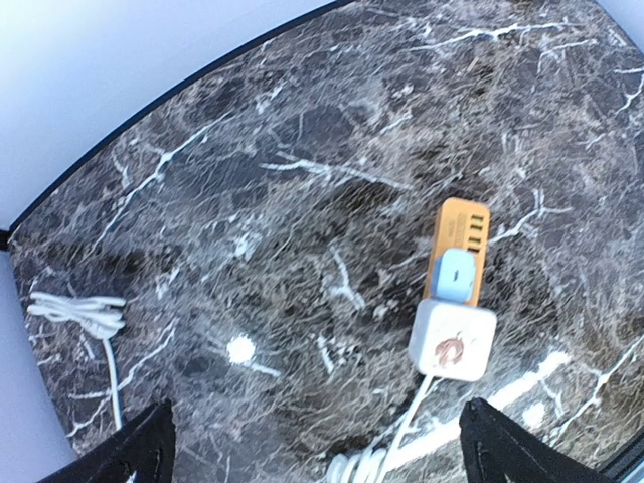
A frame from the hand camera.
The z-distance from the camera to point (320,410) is 0.330 m.
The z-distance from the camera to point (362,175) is 0.363 m.
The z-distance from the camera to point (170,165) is 0.402 m.
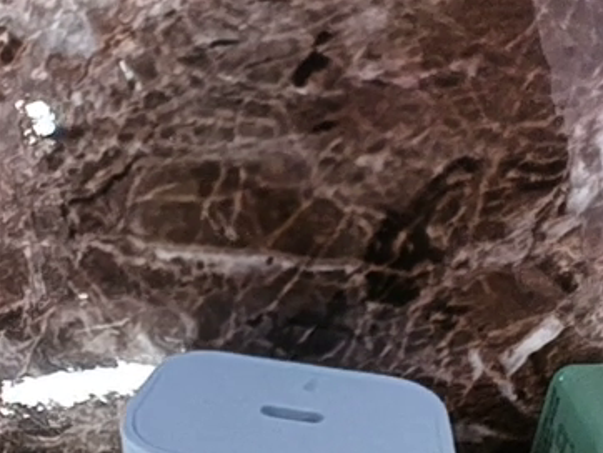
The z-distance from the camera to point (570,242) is 0.075 m.
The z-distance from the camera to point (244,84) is 0.075 m.
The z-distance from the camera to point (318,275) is 0.081 m.
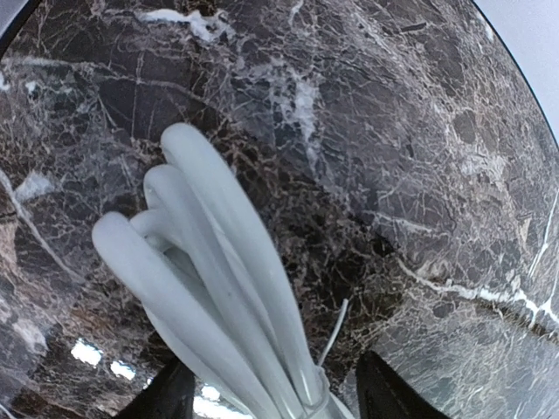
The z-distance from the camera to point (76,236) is 0.082 m.
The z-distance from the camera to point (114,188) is 0.084 m.
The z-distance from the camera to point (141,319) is 0.091 m.
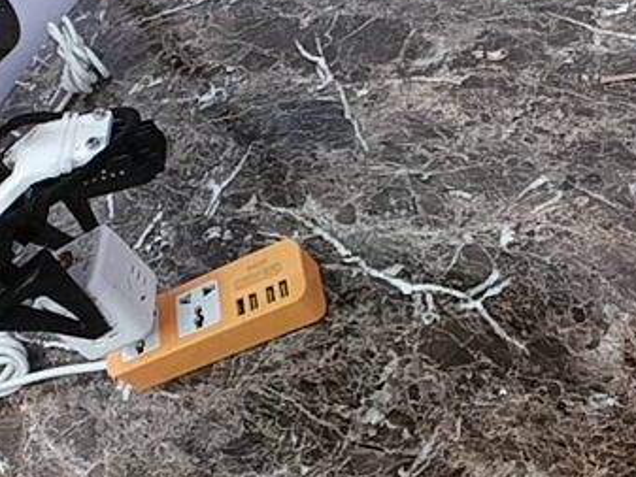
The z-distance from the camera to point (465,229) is 0.406 m.
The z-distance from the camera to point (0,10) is 0.276 m.
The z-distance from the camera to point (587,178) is 0.387 m.
